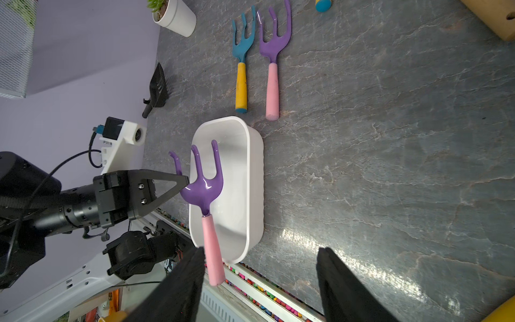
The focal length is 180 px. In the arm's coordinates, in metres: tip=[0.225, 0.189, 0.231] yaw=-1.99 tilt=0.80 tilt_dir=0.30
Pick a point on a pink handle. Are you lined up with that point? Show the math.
Pink handle: at (212, 246)
Where the gripper would land if lowered vertically: (340, 206)
Gap right in the picture ≈ -0.160 m
Gap up in the picture ≈ -0.056 m
Picture right, in the arm's axes = (cos(yaw), sin(yaw)) = (cos(-1.99), sin(-1.99)) = (-0.407, -0.913)
Picture up, in the arm's axes = (-sin(yaw), cos(yaw)) = (0.913, -0.407)
Move = gap right × picture right + gap up × picture up = -0.160 × (-0.407, -0.913) + (-0.056) × (0.913, -0.407) = (0.014, 0.169) m
New position = tip + move = (0.225, 0.189) + (0.014, 0.169) = (0.239, 0.358) m
Distance to move = √(0.014² + 0.169²) = 0.170 m
Lined up (within 0.02 m)? 0.170 ≥ 0.02, so no
